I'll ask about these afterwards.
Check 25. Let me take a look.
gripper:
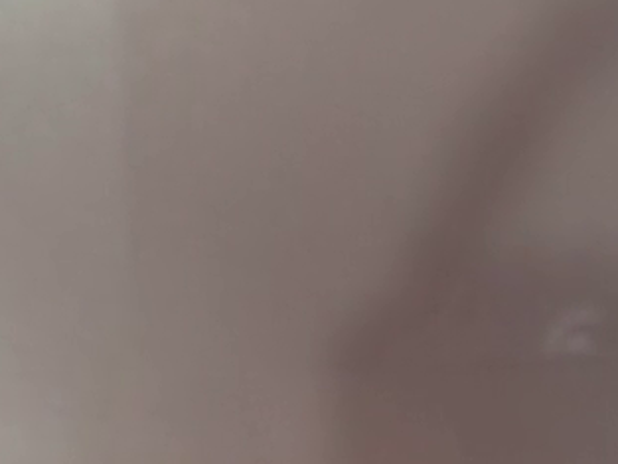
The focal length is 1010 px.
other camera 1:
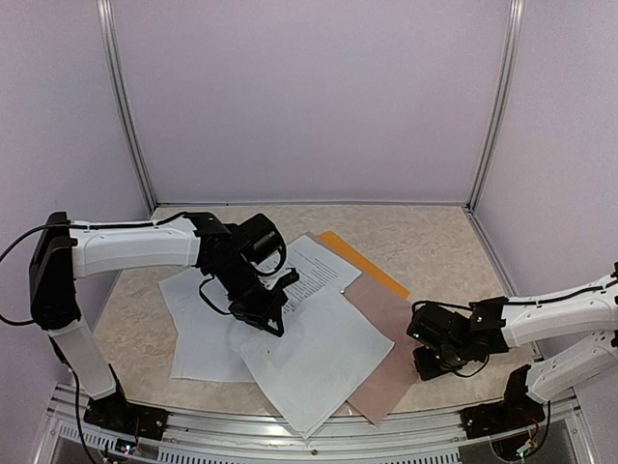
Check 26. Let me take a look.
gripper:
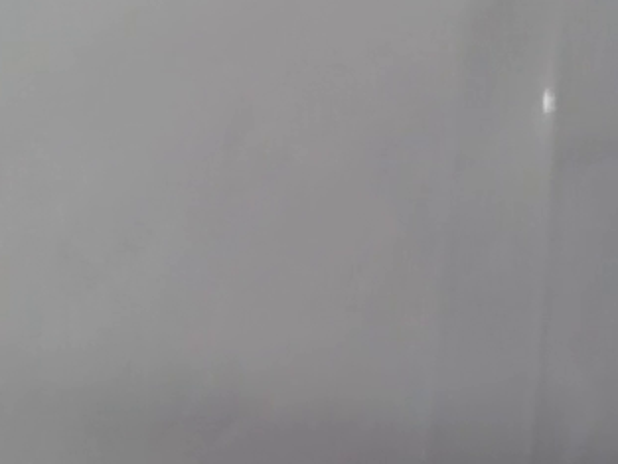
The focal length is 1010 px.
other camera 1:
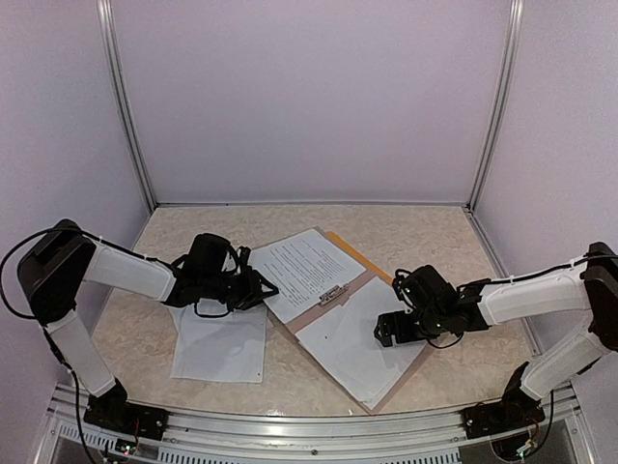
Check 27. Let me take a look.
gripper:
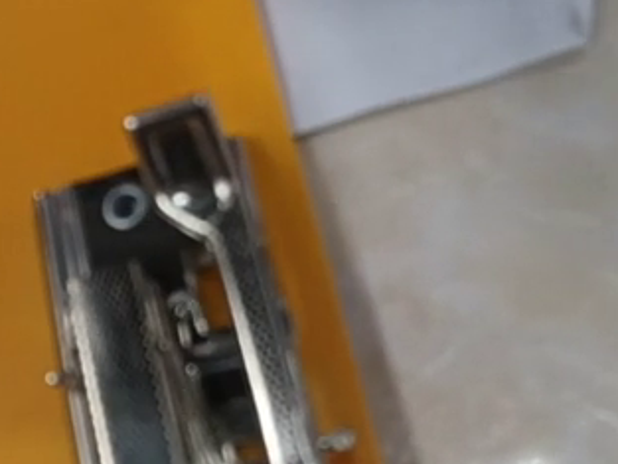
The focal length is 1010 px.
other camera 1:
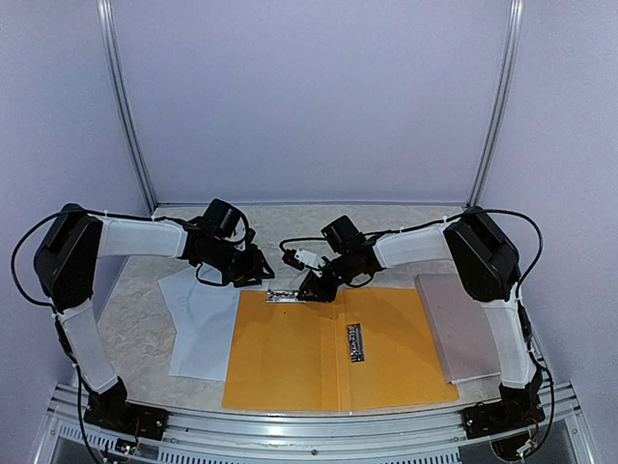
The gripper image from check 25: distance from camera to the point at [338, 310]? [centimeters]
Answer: 8.7 centimetres
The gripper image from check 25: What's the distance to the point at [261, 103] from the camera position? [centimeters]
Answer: 8.7 centimetres
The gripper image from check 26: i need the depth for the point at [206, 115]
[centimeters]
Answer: 11.7 centimetres
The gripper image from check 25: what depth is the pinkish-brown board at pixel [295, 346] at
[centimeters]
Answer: 8.7 centimetres
